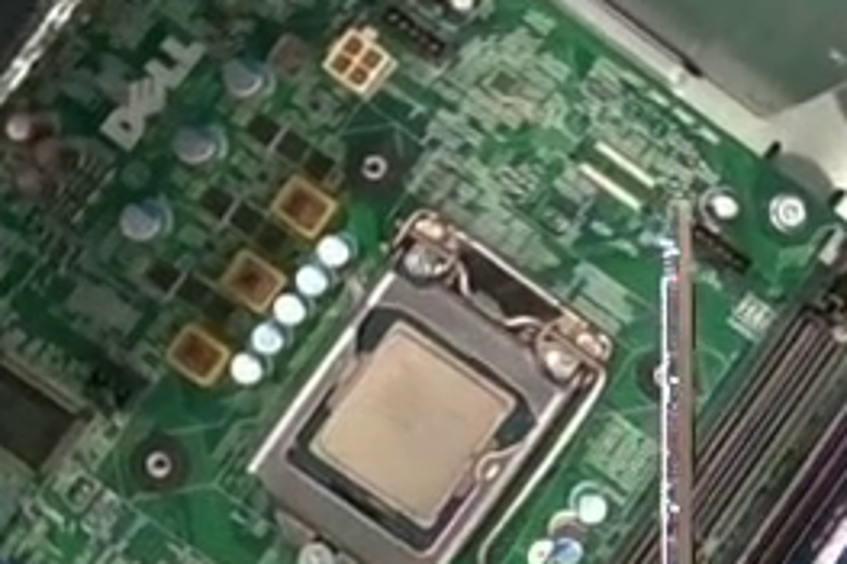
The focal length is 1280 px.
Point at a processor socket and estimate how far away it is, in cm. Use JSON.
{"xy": [458, 381], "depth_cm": 26.1}
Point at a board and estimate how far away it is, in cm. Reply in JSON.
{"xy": [288, 30], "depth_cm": 26.7}
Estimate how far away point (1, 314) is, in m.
0.260
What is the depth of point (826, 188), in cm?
28.5
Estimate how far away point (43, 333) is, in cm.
26.1
